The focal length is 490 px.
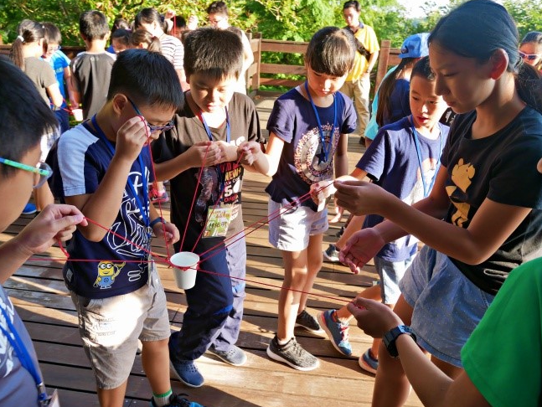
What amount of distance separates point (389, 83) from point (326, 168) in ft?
3.16

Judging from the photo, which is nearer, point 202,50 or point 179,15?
point 202,50

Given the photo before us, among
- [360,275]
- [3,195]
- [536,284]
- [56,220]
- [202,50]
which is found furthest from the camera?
[360,275]

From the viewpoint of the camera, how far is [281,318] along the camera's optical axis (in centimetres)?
256

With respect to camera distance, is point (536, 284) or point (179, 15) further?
point (179, 15)

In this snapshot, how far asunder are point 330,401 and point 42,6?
10.0 meters

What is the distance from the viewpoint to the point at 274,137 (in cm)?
234

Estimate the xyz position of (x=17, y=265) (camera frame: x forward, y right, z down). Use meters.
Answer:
(1.33, -0.69, 0.17)

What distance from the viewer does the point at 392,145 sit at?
226cm

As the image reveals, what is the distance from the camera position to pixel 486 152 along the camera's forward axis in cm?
150

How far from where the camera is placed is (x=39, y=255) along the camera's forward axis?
12.0ft

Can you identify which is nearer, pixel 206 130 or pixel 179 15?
pixel 206 130

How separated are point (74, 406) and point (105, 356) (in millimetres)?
651

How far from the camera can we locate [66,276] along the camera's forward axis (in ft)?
5.71

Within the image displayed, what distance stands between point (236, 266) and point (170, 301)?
93 centimetres

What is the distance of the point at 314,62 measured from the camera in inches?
90.3

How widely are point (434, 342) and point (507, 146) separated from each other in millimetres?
677

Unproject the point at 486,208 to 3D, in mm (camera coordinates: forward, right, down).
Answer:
(1412, 617, 13)

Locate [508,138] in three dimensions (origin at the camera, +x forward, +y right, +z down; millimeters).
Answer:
(1433, 689, -189)

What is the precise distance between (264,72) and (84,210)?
8.15 meters

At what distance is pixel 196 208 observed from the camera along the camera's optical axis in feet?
7.02

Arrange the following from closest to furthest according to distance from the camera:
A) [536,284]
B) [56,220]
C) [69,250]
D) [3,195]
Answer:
[536,284] < [3,195] < [56,220] < [69,250]

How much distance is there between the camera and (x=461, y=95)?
1490 mm
